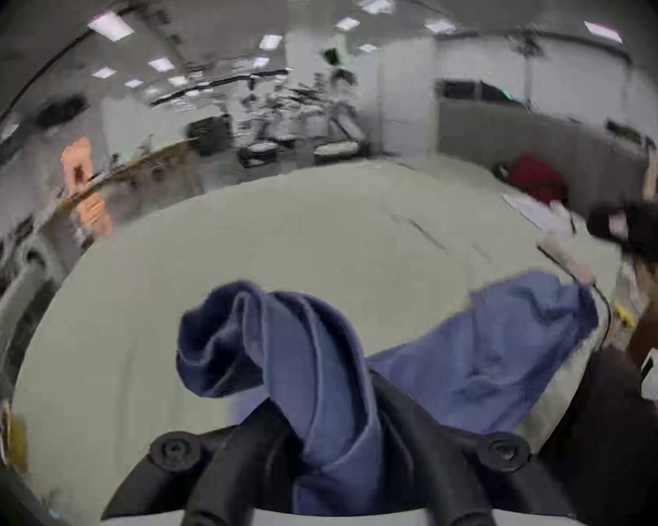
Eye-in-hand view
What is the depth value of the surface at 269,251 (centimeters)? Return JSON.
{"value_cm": 44.2}
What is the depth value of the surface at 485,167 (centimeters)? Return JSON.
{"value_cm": 80.1}
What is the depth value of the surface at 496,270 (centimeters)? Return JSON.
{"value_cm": 32.0}
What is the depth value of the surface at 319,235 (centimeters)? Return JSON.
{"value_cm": 47.2}
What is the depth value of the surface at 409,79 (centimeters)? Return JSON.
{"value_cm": 200.8}
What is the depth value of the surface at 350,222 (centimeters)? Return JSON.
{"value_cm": 50.6}
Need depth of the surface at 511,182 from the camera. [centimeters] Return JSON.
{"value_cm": 61.7}
